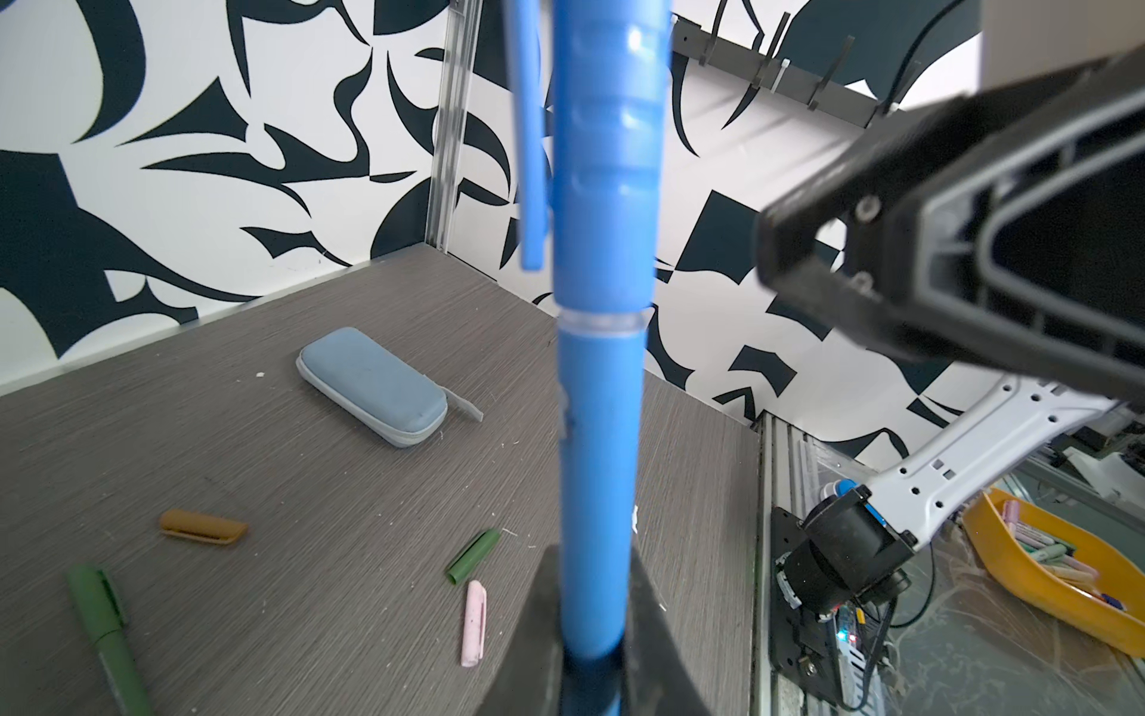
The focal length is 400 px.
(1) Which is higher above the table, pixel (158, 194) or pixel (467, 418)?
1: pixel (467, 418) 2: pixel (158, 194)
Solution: 2
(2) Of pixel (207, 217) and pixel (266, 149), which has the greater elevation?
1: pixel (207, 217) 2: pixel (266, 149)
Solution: 2
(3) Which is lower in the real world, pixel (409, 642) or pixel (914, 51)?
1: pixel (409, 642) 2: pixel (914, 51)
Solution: 1
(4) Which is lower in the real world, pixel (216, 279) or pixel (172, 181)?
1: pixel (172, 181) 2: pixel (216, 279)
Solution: 2
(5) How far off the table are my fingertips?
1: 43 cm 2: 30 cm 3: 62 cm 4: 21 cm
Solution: 2
